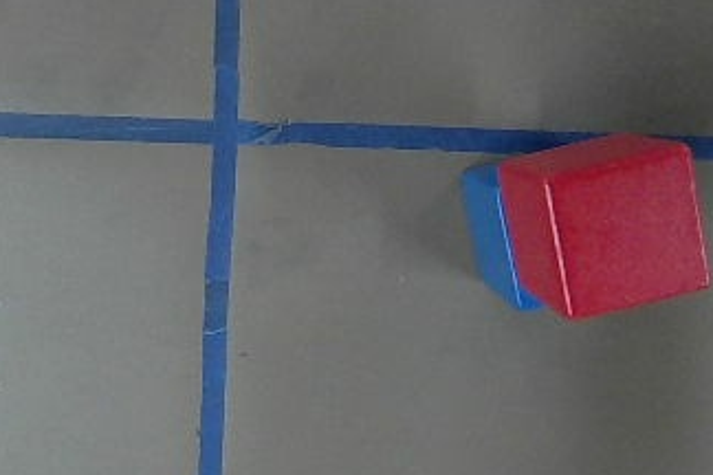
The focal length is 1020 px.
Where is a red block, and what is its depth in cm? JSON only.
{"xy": [601, 210], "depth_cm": 33.9}
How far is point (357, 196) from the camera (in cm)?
42.7
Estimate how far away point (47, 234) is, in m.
0.43
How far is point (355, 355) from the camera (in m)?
0.44
